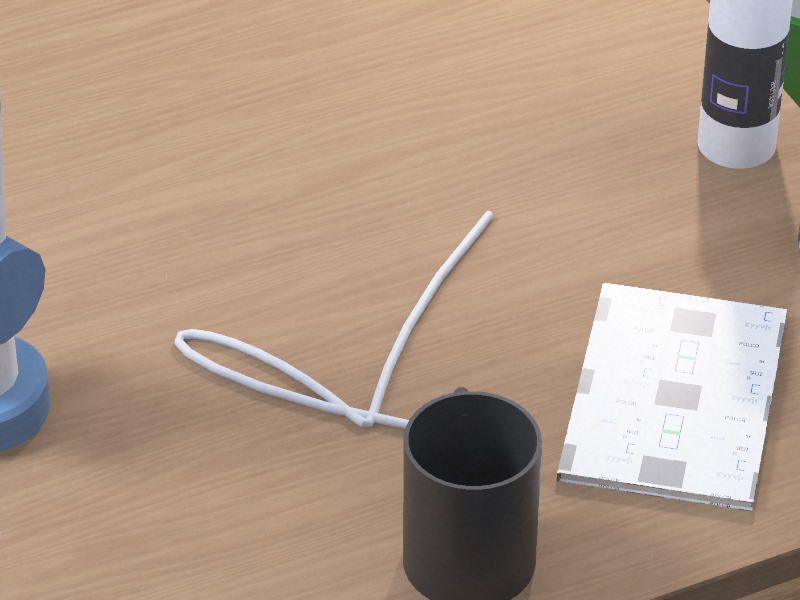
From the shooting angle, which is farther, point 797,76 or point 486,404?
point 797,76

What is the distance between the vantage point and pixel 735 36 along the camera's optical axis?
7.387 feet

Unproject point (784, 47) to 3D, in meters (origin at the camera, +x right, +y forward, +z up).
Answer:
(0.284, 2.273, 0.187)

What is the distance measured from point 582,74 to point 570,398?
36.4 centimetres

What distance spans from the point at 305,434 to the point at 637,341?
249 millimetres

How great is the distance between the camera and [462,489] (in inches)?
75.97

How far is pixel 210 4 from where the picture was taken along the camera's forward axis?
8.140 feet

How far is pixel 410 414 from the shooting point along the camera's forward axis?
7.014 feet

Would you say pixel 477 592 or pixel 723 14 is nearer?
pixel 477 592

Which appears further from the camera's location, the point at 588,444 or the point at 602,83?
the point at 602,83

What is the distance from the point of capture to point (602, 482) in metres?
2.086

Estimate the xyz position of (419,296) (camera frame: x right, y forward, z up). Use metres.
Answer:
(0.014, 2.227, 0.003)

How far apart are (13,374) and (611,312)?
429 millimetres

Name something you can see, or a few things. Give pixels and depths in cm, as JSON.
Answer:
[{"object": "mug", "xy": [471, 521], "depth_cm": 194.9}]

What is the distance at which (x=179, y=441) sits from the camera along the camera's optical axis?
2.118m

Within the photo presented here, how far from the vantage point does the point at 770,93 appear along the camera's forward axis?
7.517ft

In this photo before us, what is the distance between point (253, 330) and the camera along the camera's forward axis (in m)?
2.200

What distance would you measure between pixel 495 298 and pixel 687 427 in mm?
190
